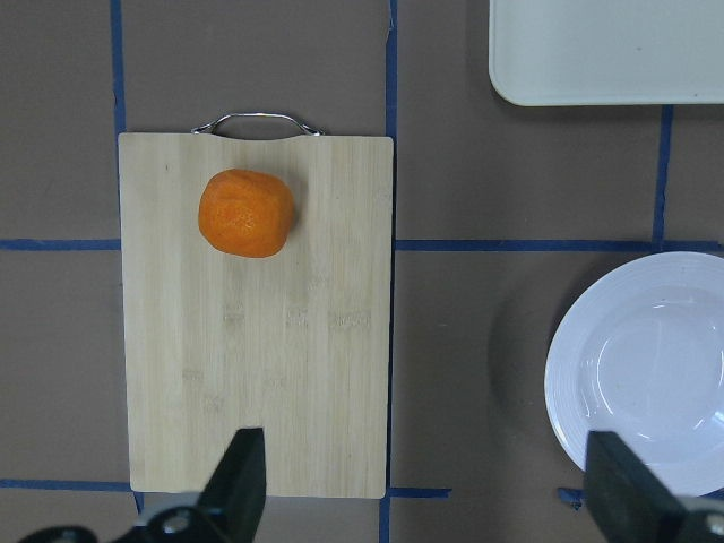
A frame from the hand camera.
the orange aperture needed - 74 mm
